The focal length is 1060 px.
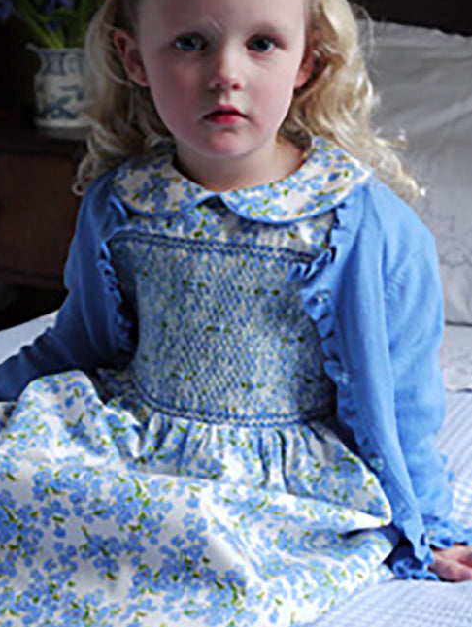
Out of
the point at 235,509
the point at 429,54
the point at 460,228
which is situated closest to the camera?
the point at 235,509

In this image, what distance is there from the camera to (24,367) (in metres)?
1.16

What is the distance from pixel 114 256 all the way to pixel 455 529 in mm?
437

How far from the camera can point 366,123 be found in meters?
1.18

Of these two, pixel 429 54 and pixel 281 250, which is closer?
pixel 281 250

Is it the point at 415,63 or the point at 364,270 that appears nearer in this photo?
the point at 364,270

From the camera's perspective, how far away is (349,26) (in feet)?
3.56

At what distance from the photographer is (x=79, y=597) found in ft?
2.87

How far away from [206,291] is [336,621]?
0.33 meters

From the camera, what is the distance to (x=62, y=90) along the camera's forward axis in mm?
2349

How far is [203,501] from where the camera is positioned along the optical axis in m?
0.87

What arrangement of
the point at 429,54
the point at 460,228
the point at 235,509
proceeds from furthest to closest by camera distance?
the point at 429,54 > the point at 460,228 > the point at 235,509

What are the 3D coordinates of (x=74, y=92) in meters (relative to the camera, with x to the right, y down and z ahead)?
(-0.37, -0.50, 2.36)

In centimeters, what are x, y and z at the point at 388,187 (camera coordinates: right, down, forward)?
(17, -14, 115)

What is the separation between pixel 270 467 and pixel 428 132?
0.89 metres

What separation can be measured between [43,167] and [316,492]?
1425 millimetres

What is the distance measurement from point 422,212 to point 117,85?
0.65m

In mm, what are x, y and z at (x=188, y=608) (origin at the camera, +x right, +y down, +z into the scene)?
(-37, 231, 842)

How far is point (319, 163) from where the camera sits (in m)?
1.06

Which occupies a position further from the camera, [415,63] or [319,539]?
[415,63]

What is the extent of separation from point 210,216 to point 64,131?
137 centimetres

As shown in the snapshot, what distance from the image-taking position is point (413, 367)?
102cm

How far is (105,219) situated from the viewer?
1.11 m
